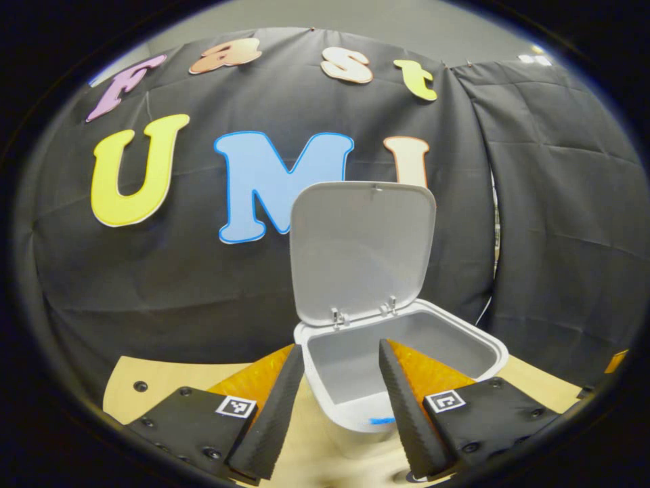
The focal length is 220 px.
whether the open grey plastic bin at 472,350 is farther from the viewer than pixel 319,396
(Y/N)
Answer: Y
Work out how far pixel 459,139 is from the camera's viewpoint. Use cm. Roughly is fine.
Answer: About 52 cm from the camera.
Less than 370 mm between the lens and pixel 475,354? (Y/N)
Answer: Y
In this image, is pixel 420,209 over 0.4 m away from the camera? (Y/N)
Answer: N
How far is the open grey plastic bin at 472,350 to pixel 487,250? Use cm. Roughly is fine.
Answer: Around 55 cm, point to point.
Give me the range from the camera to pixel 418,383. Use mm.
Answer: About 73 mm from the camera.
